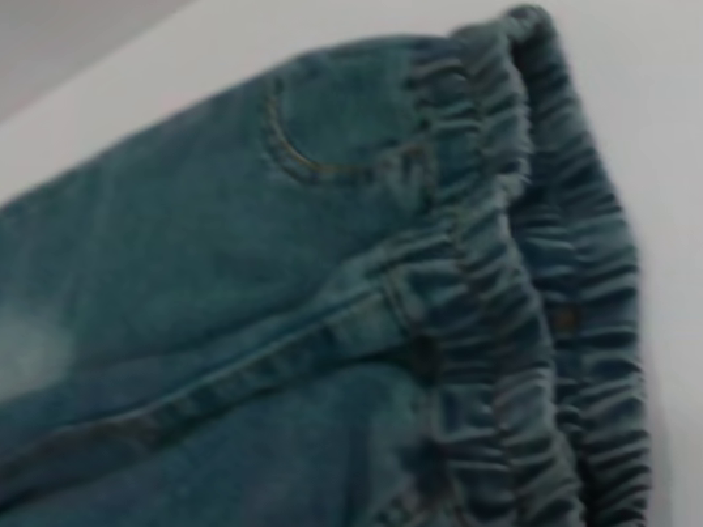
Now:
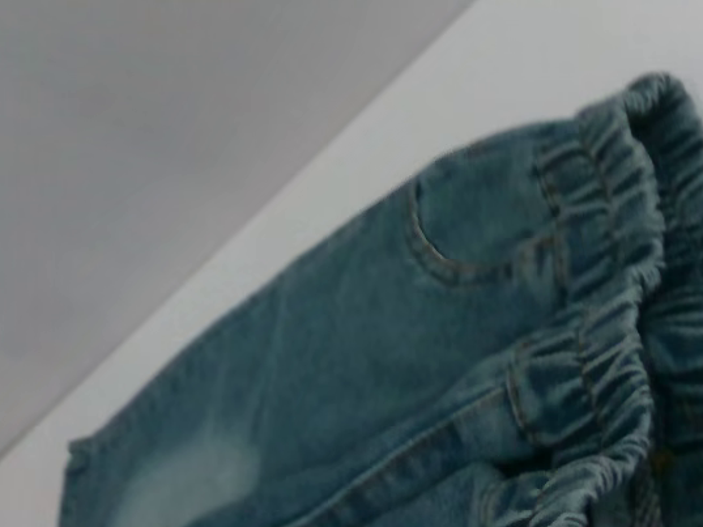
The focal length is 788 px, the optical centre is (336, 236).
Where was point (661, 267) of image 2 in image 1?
[526, 182]
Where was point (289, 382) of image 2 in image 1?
[113, 266]
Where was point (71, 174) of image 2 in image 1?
out of view
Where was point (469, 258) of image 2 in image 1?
[330, 159]
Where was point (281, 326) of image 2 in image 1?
[105, 207]
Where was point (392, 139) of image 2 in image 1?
[243, 26]
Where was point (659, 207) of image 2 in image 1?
[529, 131]
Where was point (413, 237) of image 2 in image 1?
[269, 131]
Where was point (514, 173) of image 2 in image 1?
[384, 80]
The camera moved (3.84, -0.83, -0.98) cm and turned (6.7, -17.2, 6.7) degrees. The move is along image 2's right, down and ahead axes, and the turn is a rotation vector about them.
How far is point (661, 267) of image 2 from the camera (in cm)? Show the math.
Same point in image 1: (526, 182)
Lens distortion: small
With the camera's turn undone = (526, 182) rotated by (-6.7, 17.2, -6.7) degrees = (800, 234)
Disparity in x = 800 − 661 = 139 px
Pixels from centre = 800 − 336 = 464 px
Depth = (focal length × move right − pixels from centre × move ahead) ÷ disparity = (788 × 3.84 − 464 × (-0.98)) ÷ 139 = (3025.92 − (-454.72)) ÷ 139 = 3480.64 ÷ 139 = 25.0 cm
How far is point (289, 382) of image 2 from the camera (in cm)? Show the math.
Same point in image 1: (113, 266)
Lens distortion: small
With the camera's turn undone = (113, 266) rotated by (-6.7, 17.2, -6.7) degrees = (364, 368)
Disparity in x = 364 − 289 = 75 px
Pixels from centre = 364 − 336 = 28 px
Depth = (focal length × move right − pixels from centre × move ahead) ÷ disparity = (788 × 3.84 − 28 × (-0.98)) ÷ 75 = (3025.92 − (-27.44)) ÷ 75 = 3053.36 ÷ 75 = 40.7 cm
